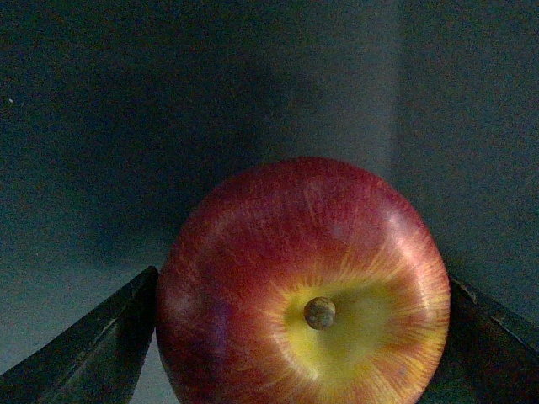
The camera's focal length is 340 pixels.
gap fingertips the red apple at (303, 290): 2.8 centimetres.
